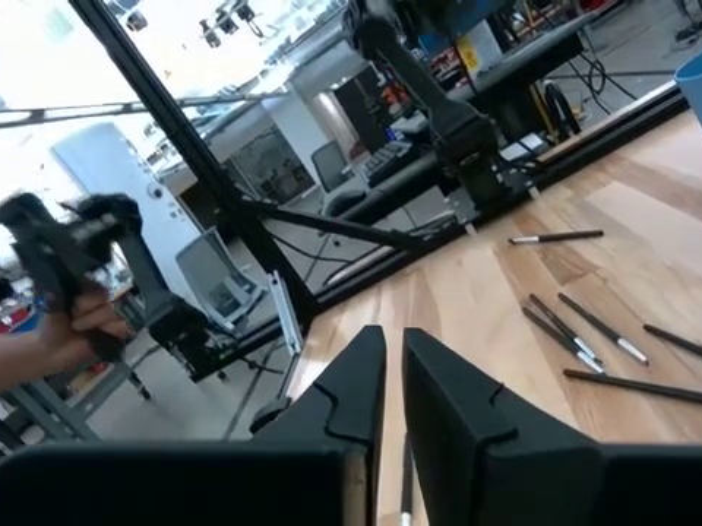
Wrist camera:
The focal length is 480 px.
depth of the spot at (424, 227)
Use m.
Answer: Looking through the camera, the spot at (424, 227) is about 0.862 meters away.
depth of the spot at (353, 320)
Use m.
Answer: Looking through the camera, the spot at (353, 320) is about 0.723 meters away.
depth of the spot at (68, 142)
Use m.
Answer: Looking through the camera, the spot at (68, 142) is about 3.479 meters away.
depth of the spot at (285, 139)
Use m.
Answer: Looking through the camera, the spot at (285, 139) is about 5.322 meters away.
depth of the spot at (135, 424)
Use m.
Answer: Looking through the camera, the spot at (135, 424) is about 3.808 meters away.
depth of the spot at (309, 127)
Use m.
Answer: Looking through the camera, the spot at (309, 127) is about 5.356 meters away.
